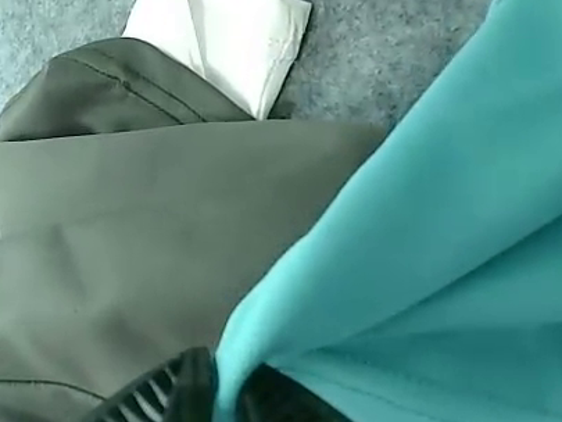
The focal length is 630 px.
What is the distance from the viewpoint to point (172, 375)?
0.12m

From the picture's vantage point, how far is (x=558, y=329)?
131 millimetres

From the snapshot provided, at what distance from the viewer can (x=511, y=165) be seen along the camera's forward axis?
0.13 m

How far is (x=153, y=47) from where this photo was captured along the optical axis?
20.7 centimetres

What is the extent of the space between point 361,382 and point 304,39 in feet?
0.36

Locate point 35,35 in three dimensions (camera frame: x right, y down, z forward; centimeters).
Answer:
(-9.8, -7.0, 25.1)

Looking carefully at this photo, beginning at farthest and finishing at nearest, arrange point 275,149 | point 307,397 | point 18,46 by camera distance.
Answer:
point 18,46, point 275,149, point 307,397

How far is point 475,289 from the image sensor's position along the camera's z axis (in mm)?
132

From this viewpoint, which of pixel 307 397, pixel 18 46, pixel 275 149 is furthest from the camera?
pixel 18 46

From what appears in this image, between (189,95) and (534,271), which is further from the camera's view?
(189,95)

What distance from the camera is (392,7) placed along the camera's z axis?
183 mm

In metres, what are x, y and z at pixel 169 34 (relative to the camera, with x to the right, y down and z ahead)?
(-0.036, -0.058, 0.208)

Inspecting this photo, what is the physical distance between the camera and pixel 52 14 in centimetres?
24.6

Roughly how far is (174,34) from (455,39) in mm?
88

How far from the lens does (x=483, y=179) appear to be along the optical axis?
12.6 cm

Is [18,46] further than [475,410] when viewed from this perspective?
Yes

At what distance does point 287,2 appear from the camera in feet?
0.63

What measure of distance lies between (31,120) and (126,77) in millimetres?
40

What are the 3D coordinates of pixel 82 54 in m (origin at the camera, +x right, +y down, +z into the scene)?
(-0.068, -0.053, 0.216)

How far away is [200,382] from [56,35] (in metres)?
0.18

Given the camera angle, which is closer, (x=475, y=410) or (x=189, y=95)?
(x=475, y=410)

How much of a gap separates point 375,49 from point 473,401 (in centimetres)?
10.1

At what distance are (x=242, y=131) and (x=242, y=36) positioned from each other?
0.04 m
